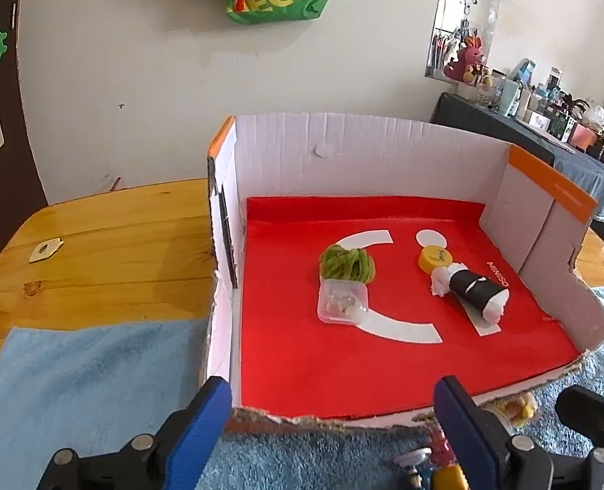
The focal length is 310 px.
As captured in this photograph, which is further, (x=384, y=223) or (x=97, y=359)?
(x=384, y=223)

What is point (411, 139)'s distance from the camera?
0.266 metres

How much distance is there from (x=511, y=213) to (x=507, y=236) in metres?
0.026

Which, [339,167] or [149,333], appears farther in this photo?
[339,167]

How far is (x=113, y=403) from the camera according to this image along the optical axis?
0.150 meters

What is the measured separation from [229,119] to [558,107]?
1.444 m

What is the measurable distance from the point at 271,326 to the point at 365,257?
0.082 metres

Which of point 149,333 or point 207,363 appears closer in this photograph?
point 207,363

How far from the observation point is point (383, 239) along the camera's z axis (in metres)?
0.285

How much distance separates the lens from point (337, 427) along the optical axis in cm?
10.9

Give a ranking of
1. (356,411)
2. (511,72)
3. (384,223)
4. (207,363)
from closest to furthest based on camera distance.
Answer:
(207,363) < (356,411) < (384,223) < (511,72)

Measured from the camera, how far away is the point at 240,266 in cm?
24.7

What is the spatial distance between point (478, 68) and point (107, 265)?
1377 mm

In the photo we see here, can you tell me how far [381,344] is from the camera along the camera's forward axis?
0.188 meters

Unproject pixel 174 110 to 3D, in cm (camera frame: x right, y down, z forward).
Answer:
(-50.4, -54.5, 107.5)

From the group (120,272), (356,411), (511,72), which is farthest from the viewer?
(511,72)

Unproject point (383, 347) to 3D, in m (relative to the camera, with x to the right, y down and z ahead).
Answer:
(0.052, 0.065, 0.185)

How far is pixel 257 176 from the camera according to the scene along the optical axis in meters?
0.272

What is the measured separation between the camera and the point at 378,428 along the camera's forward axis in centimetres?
10.8

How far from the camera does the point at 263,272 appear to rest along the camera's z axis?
0.243 m

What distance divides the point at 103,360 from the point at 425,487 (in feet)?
0.699

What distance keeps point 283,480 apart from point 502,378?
0.152m

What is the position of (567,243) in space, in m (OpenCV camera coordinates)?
(0.223, -0.012, 0.193)
